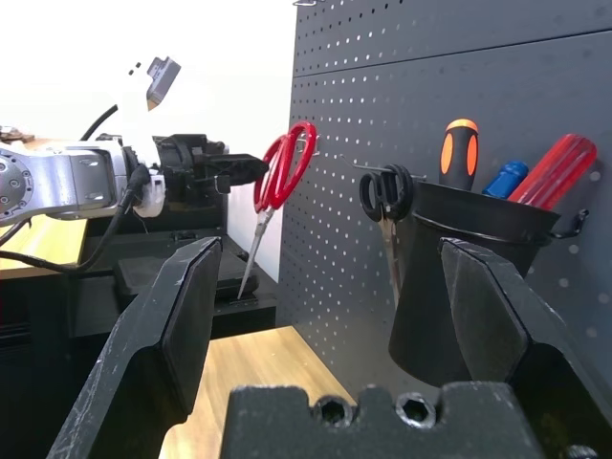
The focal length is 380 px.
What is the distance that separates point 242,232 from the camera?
4.268 feet

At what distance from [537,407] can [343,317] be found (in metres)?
0.435

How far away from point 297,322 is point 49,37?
52.12 inches

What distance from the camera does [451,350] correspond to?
0.733 ft

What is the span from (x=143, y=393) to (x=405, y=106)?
1.229 feet

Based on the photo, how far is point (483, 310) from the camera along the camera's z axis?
0.096 m

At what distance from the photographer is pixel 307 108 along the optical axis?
57.9 centimetres

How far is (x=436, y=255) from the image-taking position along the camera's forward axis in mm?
219

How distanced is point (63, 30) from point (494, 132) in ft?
4.827

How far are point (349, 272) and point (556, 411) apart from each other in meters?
0.418

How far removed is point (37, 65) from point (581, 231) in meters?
1.628

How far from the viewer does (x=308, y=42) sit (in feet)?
1.861

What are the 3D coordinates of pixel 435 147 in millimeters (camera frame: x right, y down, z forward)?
(124, -75, 354)

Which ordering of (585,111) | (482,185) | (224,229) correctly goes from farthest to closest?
(224,229) → (482,185) → (585,111)

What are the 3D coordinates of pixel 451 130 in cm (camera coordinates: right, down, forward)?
(10.6, -6.9, 26.9)

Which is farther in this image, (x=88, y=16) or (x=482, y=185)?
(x=88, y=16)

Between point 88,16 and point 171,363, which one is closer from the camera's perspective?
point 171,363

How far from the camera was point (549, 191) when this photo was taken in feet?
0.766

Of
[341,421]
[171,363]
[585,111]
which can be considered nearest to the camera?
[341,421]

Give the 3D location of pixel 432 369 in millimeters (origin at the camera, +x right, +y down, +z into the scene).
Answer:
(79, 86, 229)

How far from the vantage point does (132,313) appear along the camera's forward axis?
8.6cm

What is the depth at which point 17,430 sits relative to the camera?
0.735 metres

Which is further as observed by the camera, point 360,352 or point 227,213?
point 227,213
